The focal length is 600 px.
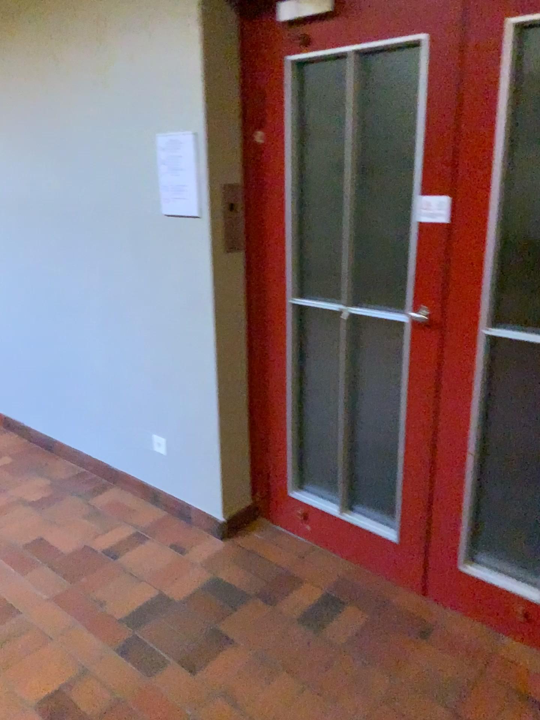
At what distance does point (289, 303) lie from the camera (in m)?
2.44

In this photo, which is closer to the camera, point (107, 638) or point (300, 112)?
point (107, 638)

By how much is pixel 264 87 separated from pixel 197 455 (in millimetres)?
1543

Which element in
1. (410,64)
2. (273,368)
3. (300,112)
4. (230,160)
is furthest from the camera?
(300,112)

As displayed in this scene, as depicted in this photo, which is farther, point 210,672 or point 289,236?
point 289,236

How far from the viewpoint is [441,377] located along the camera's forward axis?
202 centimetres

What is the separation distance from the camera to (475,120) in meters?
1.74

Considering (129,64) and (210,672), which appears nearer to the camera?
(210,672)

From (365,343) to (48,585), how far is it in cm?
250

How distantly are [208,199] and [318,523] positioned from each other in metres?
1.43

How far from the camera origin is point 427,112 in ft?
6.00

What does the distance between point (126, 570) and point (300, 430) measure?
46.7 inches

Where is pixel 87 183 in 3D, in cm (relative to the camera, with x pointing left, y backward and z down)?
(82, -270, -76)

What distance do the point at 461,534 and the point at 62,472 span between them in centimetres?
212

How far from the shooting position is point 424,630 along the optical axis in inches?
83.3

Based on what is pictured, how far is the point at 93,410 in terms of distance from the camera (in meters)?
3.15

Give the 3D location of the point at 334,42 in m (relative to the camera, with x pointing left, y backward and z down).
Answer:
(-0.22, -2.00, -1.04)

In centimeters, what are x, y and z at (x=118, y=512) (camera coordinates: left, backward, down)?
(72, -287, 76)

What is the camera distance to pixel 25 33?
2756 mm

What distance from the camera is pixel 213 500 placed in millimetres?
2668

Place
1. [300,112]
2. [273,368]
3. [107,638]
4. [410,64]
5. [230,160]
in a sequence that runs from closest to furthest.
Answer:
[410,64] < [107,638] < [230,160] < [273,368] < [300,112]

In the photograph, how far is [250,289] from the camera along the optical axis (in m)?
2.53

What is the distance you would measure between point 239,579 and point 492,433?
3.72 feet
